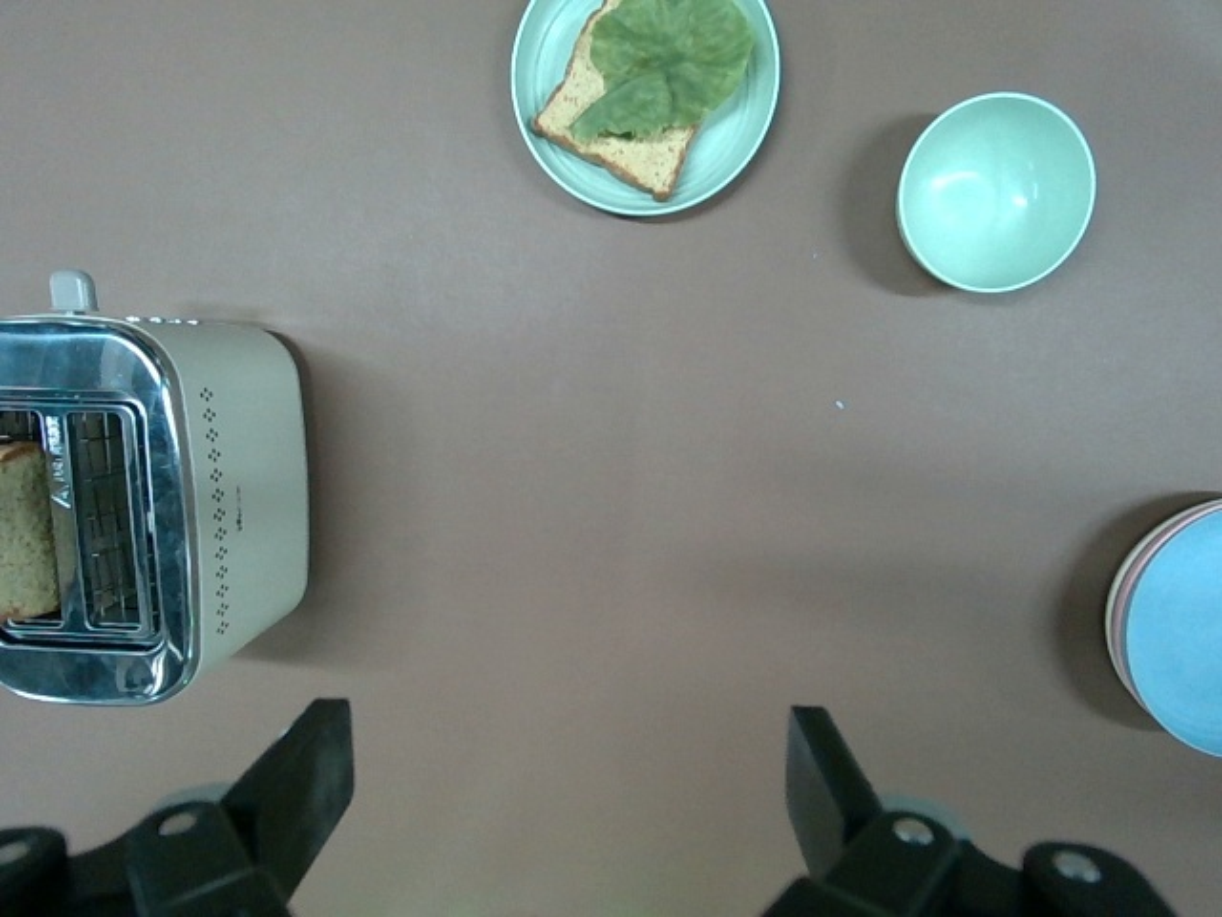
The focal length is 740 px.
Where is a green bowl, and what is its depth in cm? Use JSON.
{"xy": [995, 201], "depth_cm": 55.1}
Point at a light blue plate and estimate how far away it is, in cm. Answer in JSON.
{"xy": [732, 134], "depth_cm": 55.3}
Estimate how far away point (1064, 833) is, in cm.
64.0
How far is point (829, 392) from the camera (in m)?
0.594
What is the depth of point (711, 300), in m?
0.588
